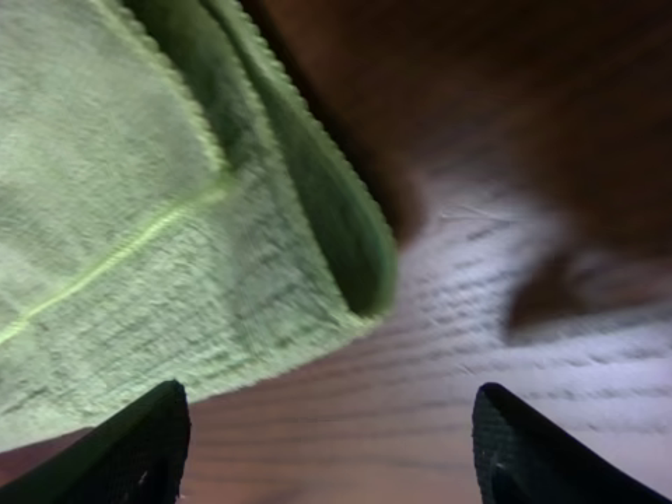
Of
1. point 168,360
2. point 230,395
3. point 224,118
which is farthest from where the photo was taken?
point 230,395

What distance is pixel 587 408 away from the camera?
10.5 cm

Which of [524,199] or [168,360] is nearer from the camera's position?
[524,199]

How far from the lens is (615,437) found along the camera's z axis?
10.5 centimetres

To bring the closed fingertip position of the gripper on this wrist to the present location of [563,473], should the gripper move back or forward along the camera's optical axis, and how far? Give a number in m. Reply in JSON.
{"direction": "back", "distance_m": 0.034}

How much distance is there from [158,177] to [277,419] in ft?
0.309

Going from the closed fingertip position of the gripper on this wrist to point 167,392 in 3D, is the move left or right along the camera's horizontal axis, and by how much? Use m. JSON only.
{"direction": "left", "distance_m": 0.029}

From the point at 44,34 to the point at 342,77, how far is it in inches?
2.43

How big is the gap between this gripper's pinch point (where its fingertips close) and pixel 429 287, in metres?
0.038

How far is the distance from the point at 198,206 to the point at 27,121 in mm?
50

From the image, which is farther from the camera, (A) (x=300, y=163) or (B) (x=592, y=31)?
(A) (x=300, y=163)

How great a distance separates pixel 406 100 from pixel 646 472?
0.330ft

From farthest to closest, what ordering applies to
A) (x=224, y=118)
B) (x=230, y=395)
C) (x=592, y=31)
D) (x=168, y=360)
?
1. (x=230, y=395)
2. (x=168, y=360)
3. (x=224, y=118)
4. (x=592, y=31)

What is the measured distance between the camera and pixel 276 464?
172 mm

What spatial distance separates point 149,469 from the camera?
0.077 m

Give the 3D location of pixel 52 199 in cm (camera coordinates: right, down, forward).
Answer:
(-8.3, -1.5, 12.9)

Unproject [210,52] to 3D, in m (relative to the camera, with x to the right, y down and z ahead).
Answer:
(-0.026, -0.041, 0.091)

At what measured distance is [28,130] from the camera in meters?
0.112

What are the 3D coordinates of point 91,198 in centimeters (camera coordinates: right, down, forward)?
(-6.8, -1.5, 12.4)

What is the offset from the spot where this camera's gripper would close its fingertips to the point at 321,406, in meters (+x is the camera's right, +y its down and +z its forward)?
(-0.003, 0.015, 0.050)

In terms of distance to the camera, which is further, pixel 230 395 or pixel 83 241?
pixel 230 395

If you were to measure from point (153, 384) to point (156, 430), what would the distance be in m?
0.073

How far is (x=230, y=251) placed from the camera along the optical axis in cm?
10.3

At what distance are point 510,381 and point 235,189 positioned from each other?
79 millimetres

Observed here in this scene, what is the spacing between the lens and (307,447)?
0.520 ft

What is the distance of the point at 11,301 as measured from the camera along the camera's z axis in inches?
6.78

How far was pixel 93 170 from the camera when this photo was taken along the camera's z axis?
0.118 meters
